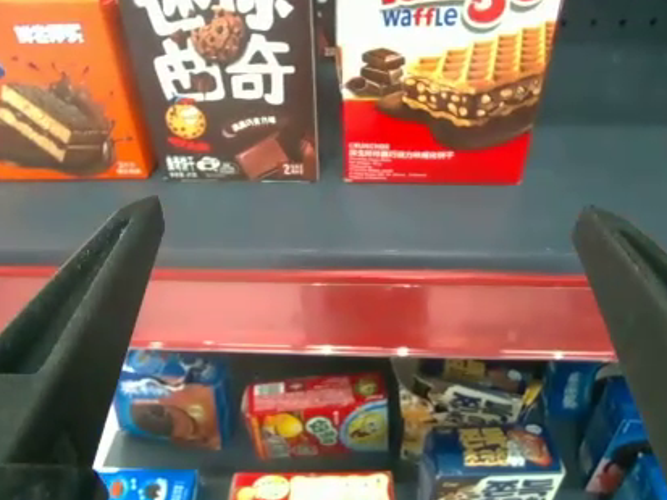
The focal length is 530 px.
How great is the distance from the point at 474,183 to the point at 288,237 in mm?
107

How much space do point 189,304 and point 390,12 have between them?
0.161 meters

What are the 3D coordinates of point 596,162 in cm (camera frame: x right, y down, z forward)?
(15.2, -5.1, 31.2)

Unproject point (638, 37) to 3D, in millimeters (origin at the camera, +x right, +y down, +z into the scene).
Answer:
(258, -180, 458)

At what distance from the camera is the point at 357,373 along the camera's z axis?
57.5cm

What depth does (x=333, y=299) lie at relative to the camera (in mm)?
246

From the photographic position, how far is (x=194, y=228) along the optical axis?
10.55 inches

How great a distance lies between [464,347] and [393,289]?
45 millimetres

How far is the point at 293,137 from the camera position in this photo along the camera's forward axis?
28.1 cm

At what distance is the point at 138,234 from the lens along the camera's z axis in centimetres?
10.8

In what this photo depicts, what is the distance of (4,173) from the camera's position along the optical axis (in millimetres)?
311

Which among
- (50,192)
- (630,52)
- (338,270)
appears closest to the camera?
(338,270)

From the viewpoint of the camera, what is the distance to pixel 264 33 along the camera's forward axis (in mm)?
246

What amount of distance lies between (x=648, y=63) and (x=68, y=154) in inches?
16.85

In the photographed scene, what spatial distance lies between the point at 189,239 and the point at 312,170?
77mm

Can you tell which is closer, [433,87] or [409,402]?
[433,87]

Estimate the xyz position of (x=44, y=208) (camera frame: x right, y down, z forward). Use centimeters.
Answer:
(-15.8, -2.2, 28.9)

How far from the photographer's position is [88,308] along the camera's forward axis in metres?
0.087

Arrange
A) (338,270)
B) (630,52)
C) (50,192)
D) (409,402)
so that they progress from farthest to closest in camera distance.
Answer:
(409,402) > (630,52) > (50,192) > (338,270)

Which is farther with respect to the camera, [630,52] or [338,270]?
[630,52]

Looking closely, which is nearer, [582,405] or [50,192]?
[50,192]

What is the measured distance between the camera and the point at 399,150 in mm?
282

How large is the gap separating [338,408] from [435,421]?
0.098 m
